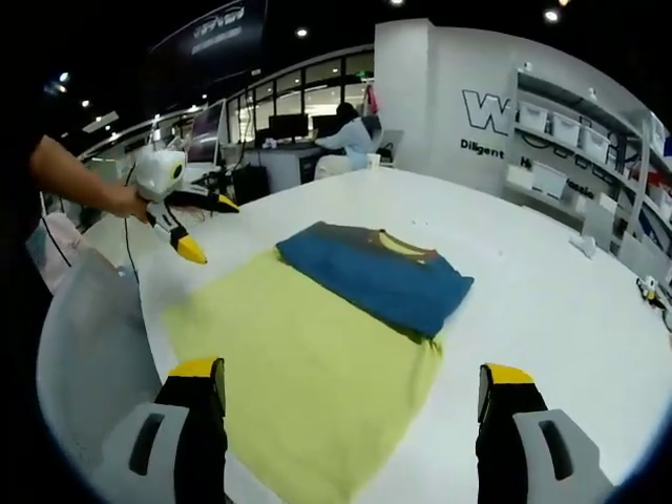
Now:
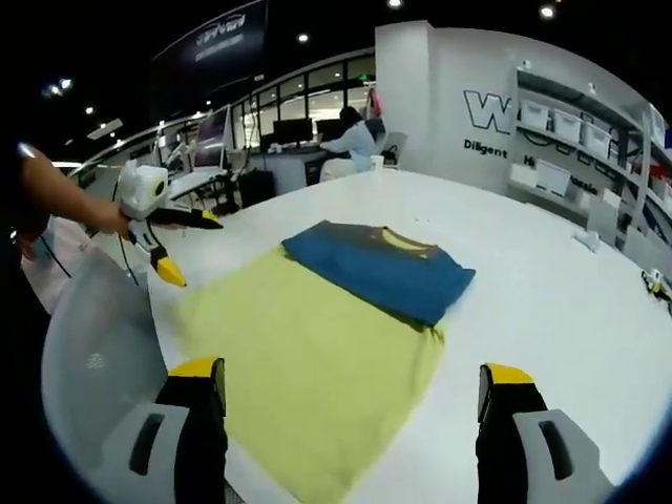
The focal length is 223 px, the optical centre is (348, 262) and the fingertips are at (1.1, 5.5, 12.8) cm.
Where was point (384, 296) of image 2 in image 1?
[381, 304]
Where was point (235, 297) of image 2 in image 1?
[229, 300]
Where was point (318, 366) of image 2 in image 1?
[315, 376]
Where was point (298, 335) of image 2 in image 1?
[294, 343]
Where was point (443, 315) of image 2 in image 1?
[442, 327]
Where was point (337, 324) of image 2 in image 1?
[333, 334]
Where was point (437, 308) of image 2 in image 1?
[435, 318]
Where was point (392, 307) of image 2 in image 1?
[389, 316]
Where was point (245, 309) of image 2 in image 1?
[239, 313]
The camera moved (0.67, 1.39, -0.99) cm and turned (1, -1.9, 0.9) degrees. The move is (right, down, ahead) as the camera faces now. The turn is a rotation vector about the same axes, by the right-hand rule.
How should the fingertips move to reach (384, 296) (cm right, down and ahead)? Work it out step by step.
Match in image 1: (381, 304)
Lens distortion: small
Without the rotation = (381, 304) rotated by (-1, 1.9, -0.9) degrees = (389, 308)
Parallax in y = 308 - 296 = 12 px
Pixels from centre = 308 - 262 = 46 px
Depth = (focal length * move down - pixels from centre * move ahead) / parallax = (223 * 1.39 - 46 * (-0.99)) / 12 = (309.97 - (-45.54)) / 12 = 355.51 / 12 = 29.6 cm
Right of the camera = (x - centre x) * depth / focal length = (384 - 348) * 29.6 / 223 = 4.8 cm
Down from the camera = (y - centre y) * depth / focal length = (296 - 262) * 29.6 / 223 = 4.5 cm
From the fingertips = (right, down, depth) - fingertips = (4.8, 4.5, 29.6) - (1.1, 5.5, 12.8) = (3.7, -1.0, 16.8) cm
Between the fingers? no
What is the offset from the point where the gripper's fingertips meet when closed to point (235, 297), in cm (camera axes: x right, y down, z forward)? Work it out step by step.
Match in image 1: (229, 300)
Lens distortion: too large to triangulate
Depth ≈ 31.5 cm
Right of the camera ≈ -17.7 cm
Down from the camera ≈ 5.4 cm
From the fingertips = (right, down, depth) - fingertips = (-17.7, 5.4, 31.5) - (1.1, 5.5, 12.8) = (-18.8, -0.1, 18.7) cm
Between the fingers? no
